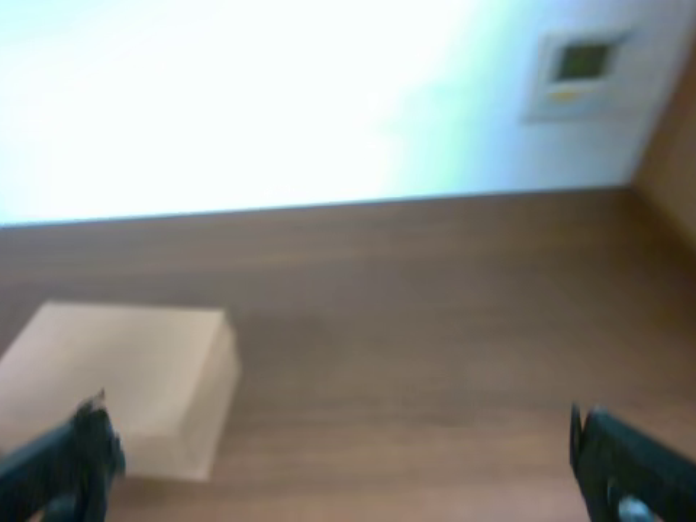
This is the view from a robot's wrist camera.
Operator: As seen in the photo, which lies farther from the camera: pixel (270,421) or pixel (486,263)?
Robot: Pixel (486,263).
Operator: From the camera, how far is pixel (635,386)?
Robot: 20.4 inches.
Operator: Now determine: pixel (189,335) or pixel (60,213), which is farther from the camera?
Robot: Pixel (60,213).
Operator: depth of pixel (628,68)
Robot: 27.0 inches.
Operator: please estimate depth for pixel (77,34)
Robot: 23.6 inches.
